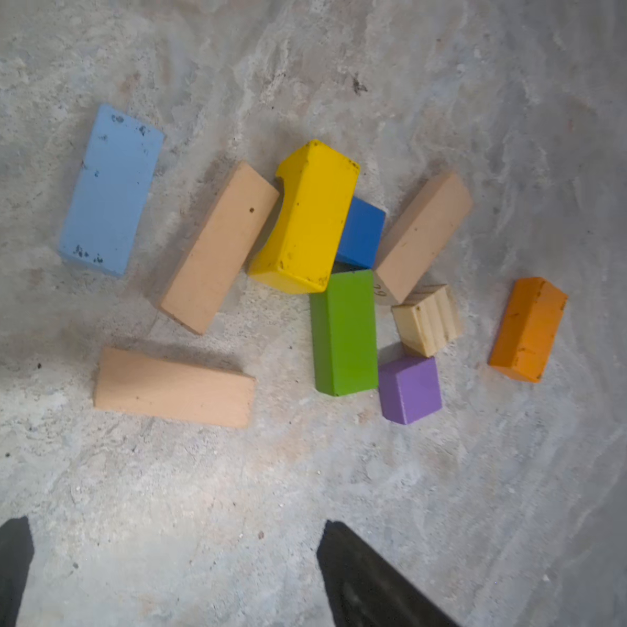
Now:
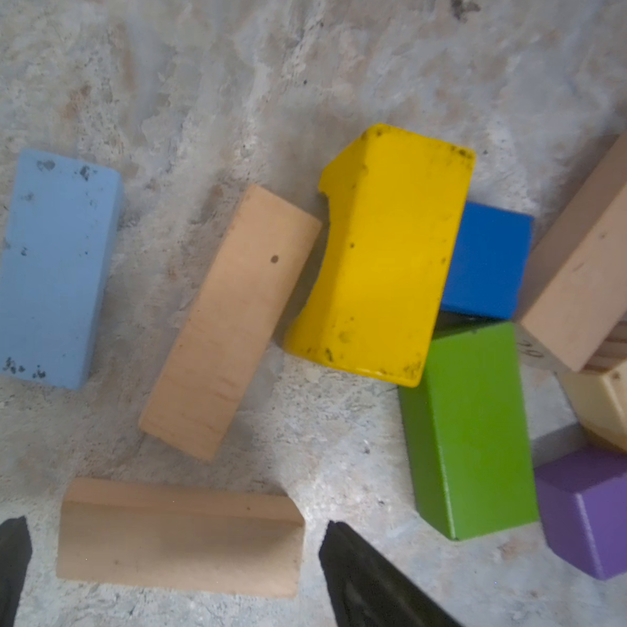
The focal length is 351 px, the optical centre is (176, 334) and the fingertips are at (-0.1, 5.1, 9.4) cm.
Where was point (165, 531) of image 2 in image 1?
[171, 376]
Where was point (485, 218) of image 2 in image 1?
[362, 208]
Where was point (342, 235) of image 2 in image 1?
[293, 198]
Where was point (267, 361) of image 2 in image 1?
[237, 280]
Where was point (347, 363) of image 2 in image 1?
[290, 271]
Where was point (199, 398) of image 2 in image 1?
[200, 291]
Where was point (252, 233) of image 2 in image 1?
[239, 191]
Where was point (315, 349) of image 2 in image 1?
[273, 262]
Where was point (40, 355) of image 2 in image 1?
[100, 247]
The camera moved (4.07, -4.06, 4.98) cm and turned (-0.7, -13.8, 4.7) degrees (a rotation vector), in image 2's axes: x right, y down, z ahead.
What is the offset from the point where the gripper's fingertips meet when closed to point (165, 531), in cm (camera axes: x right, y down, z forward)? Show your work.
In image 1: (171, 376)
Lens distortion: small
With the camera's turn undone = (171, 376) rotated by (0.7, 13.8, -4.7) degrees = (260, 369)
Shift in y = 369 - 531 = -162 px
Pixels from centre = 369 - 334 = 35 px
Depth = (focal length · move down - pixels from centre · move ahead) / shift = (351 · (-4.06) - 35 · 4.98) / (-162) = (-1425.06 - 174.3) / (-162) = -1599.36 / (-162) = 9.9 cm
Right of the camera ≈ -0.3 cm
Down from the camera ≈ 5.2 cm
From the fingertips = (right, down, depth) - fingertips = (-0.3, 5.2, 9.9) - (-0.1, 5.1, 9.4) = (-0.2, 0.1, 0.5) cm
Between the fingers? yes
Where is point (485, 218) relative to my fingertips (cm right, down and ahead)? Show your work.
In image 1: (362, 208)
Lens distortion: small, but non-square pixels can throw off triangulation
Depth by eye ≈ 10.2 cm
Right of the camera ≈ 9.0 cm
Down from the camera ≈ -3.2 cm
From the fingertips = (right, down, depth) - fingertips = (9.0, -3.2, 10.2) - (-0.1, 5.1, 9.4) = (9.1, -8.3, 0.8) cm
Between the fingers? no
